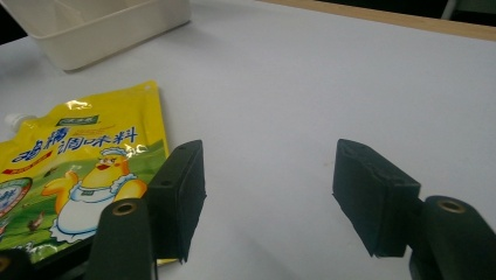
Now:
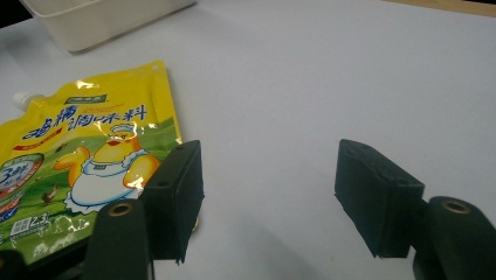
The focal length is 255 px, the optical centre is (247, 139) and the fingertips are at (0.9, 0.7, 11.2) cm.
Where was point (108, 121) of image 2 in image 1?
[98, 145]
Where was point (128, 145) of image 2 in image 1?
[117, 169]
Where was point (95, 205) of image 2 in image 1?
[81, 233]
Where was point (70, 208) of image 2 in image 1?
[55, 237]
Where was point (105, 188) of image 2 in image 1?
[92, 215]
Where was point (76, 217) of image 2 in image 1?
[61, 246]
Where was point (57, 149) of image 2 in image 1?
[46, 174]
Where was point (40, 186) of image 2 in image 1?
[26, 213]
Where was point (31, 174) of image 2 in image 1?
[18, 200]
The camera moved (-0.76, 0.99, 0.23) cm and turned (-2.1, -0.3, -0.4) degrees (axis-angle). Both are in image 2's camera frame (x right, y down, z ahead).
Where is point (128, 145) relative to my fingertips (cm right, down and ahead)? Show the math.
Same point in image 1: (117, 169)
Lens distortion: small
Corrected for the turn = (117, 169) rotated by (2.1, 0.3, 0.4) degrees = (119, 159)
Shift in y = 159 - 145 = 14 px
Pixels from centre = 159 - 139 = 20 px
Depth = (focal length * move down - pixels from centre * move ahead) / shift = (255 * 0.99 - 20 * 0.23) / 14 = (252.45 - 4.6) / 14 = 247.85 / 14 = 17.7 cm
Right of the camera = (x - centre x) * depth / focal length = (128 - 247) * 17.7 / 255 = -8.3 cm
Down from the camera = (y - centre y) * depth / focal length = (145 - 139) * 17.7 / 255 = 0.4 cm
Offset = (right, down, depth) - fingertips = (-8.3, 0.4, 17.7) - (0.9, 0.7, 11.2) = (-9.2, -0.3, 6.5) cm
Between the fingers? no
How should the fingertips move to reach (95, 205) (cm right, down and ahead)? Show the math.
Same point in image 1: (81, 233)
Lens distortion: small
Corrected for the turn = (81, 233) rotated by (2.1, 0.3, 0.4) degrees = (84, 221)
Shift in y = 221 - 205 = 16 px
Pixels from centre = 221 - 139 = 82 px
Depth = (focal length * move down - pixels from centre * move ahead) / shift = (255 * 0.99 - 82 * 0.23) / 16 = (252.45 - 18.86) / 16 = 233.59 / 16 = 14.6 cm
Right of the camera = (x - centre x) * depth / focal length = (95 - 247) * 14.6 / 255 = -8.7 cm
Down from the camera = (y - centre y) * depth / focal length = (205 - 139) * 14.6 / 255 = 3.8 cm
Offset = (right, down, depth) - fingertips = (-8.7, 3.8, 14.6) - (0.9, 0.7, 11.2) = (-9.6, 3.1, 3.4) cm
Between the fingers? no
